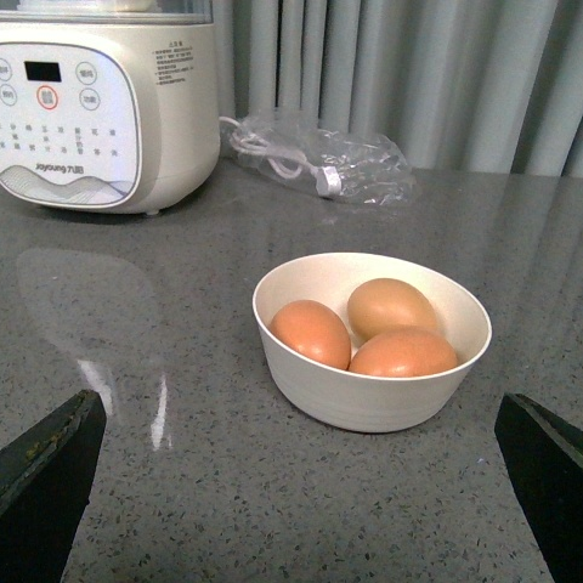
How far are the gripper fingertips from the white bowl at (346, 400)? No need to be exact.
121 mm from the fingertips.
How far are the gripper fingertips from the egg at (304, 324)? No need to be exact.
144 mm from the fingertips.
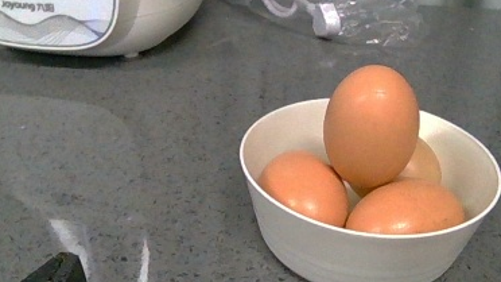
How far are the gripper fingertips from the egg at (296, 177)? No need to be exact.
147 mm from the fingertips.
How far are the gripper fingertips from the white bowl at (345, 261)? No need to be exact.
122 mm from the fingertips.
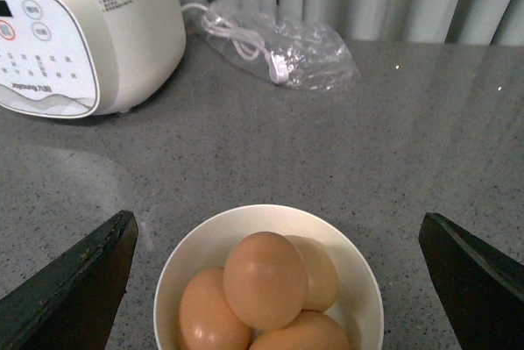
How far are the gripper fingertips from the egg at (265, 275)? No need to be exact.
69 mm from the fingertips.
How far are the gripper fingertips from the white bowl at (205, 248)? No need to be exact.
131 mm from the fingertips.
